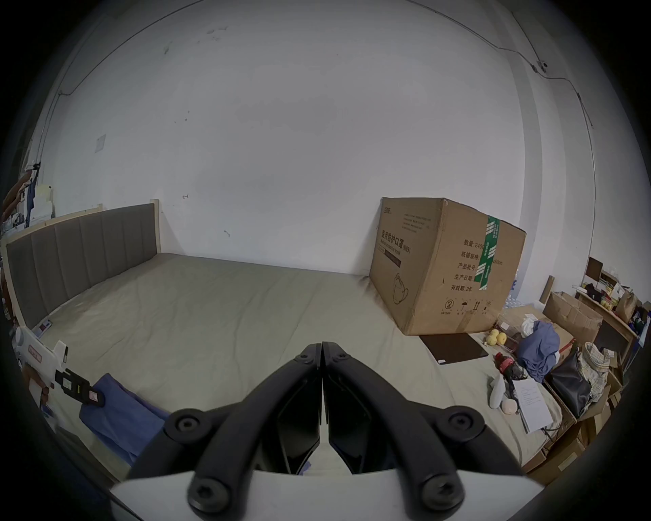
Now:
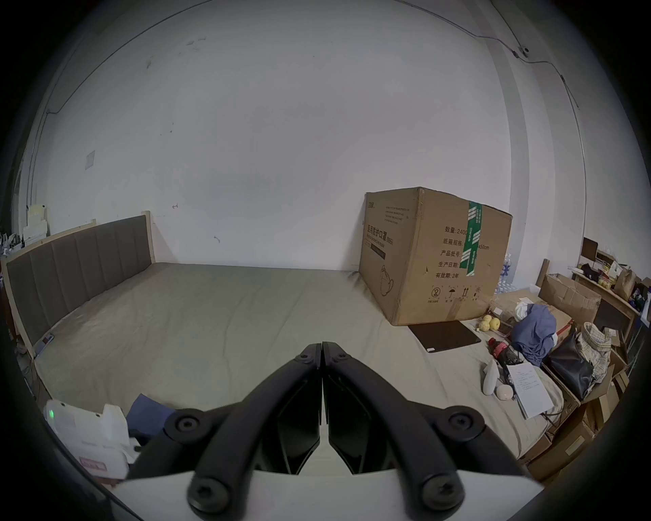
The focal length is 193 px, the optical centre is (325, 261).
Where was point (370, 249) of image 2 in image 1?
[384, 255]
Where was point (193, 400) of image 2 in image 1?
[201, 404]
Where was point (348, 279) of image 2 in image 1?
[359, 284]
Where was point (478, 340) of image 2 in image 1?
[486, 354]
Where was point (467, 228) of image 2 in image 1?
[484, 242]
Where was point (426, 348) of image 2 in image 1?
[437, 360]
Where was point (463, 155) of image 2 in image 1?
[479, 167]
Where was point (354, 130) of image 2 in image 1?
[375, 133]
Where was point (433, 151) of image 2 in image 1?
[451, 161]
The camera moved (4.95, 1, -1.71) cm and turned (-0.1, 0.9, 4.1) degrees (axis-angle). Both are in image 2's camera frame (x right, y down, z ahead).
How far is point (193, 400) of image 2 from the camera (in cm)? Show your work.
Same point in image 1: (201, 404)
Lens distortion: too large to triangulate
Depth by eye ≈ 29.0 cm
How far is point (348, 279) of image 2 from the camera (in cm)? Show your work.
Same point in image 1: (359, 284)
Lens distortion: small
With the camera's turn undone = (359, 284) rotated by (0.1, -0.9, -4.1) degrees = (357, 281)
Shift in x = 357 - 348 = 9 px, too small to triangulate
Depth by eye ≈ 108.0 cm
